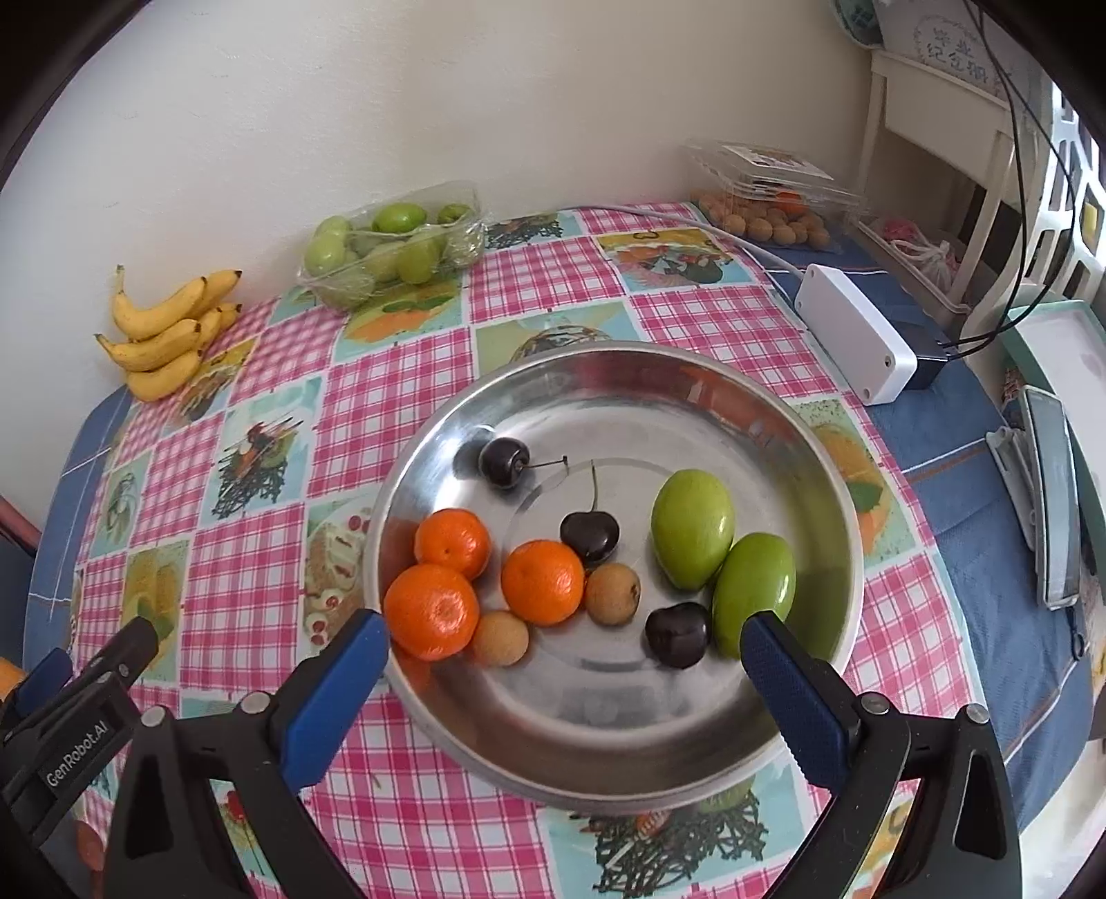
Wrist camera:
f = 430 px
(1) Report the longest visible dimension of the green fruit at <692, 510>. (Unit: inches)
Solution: 2.1 in
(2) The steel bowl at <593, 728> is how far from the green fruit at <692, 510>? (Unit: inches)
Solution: 4.2 in
